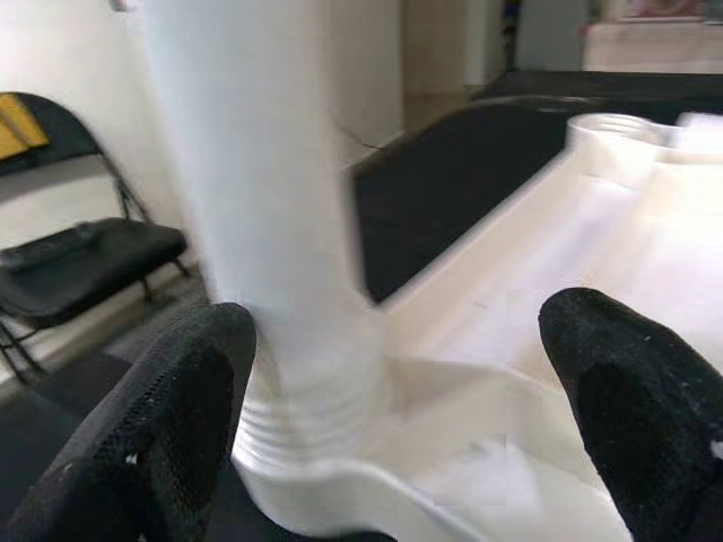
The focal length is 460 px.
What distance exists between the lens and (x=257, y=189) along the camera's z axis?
0.09 m

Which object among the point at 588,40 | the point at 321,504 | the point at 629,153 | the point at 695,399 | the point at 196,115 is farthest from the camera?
the point at 588,40

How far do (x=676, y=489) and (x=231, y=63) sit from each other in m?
0.09

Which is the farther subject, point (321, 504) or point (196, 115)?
point (321, 504)

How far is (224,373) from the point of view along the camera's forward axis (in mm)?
83

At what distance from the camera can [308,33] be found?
8.4 cm

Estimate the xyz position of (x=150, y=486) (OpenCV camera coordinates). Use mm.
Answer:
(-28, 29, 60)

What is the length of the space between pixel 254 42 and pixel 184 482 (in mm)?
72

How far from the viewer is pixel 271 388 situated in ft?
0.37

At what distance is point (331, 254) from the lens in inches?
4.11

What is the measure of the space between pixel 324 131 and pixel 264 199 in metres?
0.02

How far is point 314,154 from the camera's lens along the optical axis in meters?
0.09

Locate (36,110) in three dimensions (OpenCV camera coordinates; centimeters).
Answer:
(-62.7, -30.6, 88.5)

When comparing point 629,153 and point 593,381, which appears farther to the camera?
point 629,153

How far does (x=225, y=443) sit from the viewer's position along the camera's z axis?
0.268ft

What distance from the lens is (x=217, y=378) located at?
0.261 ft

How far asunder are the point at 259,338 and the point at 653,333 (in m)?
0.08

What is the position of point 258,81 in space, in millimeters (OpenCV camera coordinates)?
(-18, -33, 82)

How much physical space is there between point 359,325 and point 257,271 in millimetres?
32

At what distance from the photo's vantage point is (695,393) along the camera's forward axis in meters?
0.06

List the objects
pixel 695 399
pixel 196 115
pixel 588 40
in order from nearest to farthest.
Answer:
1. pixel 695 399
2. pixel 196 115
3. pixel 588 40

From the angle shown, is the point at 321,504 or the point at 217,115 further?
the point at 321,504
